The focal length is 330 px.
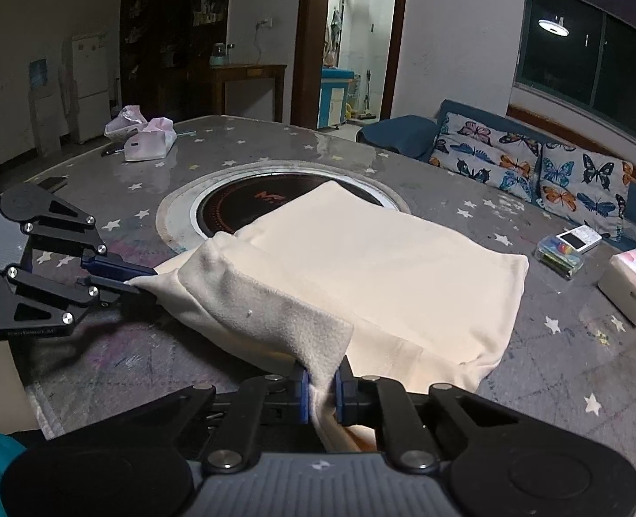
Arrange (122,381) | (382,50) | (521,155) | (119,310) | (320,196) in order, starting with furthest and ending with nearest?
(382,50), (521,155), (320,196), (119,310), (122,381)

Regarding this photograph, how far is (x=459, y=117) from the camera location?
1721 millimetres

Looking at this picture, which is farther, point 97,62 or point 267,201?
point 97,62

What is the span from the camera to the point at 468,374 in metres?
0.181

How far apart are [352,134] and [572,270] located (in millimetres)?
3333

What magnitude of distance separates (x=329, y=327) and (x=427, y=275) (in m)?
0.190

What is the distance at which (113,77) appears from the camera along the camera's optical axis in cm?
330.2

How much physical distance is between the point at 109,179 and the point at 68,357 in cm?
38.5

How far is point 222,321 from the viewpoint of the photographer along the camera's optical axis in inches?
6.32

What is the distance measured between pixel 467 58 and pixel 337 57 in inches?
97.89

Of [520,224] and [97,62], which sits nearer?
[520,224]

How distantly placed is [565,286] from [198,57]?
3655 millimetres

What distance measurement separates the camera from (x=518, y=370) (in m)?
0.211

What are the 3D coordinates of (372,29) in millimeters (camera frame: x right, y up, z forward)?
(712, 3092, 3586)

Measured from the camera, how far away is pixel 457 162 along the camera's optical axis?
1601 millimetres

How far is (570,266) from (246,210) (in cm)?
41.4

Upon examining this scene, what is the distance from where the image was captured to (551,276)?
1.074 feet

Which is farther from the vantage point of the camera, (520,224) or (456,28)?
(456,28)

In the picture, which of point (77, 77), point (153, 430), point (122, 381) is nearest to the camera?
point (153, 430)

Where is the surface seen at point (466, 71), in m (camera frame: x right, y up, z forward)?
(0.938, 1.218, 1.703)

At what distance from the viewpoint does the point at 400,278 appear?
0.287 m

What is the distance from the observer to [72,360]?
18.6 centimetres

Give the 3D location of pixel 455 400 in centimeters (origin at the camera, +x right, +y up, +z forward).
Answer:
(3.7, -3.7, 7.6)
